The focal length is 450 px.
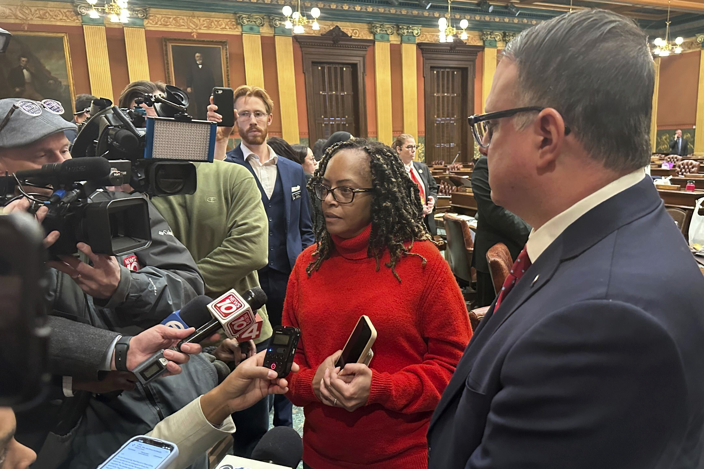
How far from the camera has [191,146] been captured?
3.65 feet

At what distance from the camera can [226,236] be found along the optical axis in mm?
2010

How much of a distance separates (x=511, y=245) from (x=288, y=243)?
4.85 feet

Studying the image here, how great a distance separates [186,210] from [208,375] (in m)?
0.82

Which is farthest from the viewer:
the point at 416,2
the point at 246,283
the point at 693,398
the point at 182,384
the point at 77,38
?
the point at 416,2

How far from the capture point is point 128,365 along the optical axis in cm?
103

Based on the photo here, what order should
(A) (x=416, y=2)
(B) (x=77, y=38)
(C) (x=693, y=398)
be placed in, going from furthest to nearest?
(A) (x=416, y=2)
(B) (x=77, y=38)
(C) (x=693, y=398)

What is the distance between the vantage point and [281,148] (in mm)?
3369

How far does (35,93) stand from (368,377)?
1030 centimetres

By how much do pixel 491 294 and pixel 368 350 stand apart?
2392 mm

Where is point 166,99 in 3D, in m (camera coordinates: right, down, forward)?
(-0.51, -0.37, 1.21)

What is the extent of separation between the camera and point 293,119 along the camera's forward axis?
1090 centimetres

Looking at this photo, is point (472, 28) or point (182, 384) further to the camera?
point (472, 28)

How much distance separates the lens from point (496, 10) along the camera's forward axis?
12102 mm

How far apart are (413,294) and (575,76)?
757mm

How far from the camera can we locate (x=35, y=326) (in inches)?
12.9

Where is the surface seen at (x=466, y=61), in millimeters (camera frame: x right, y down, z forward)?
(3174, -4796, 12328)

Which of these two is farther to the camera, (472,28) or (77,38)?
(472,28)

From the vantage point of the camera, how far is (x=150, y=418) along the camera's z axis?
115 centimetres

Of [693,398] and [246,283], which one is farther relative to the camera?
[246,283]

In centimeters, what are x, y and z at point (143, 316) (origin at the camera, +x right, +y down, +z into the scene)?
(-57, 22, 121)

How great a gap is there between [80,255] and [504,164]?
0.93 meters

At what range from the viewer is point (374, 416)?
1.28 m
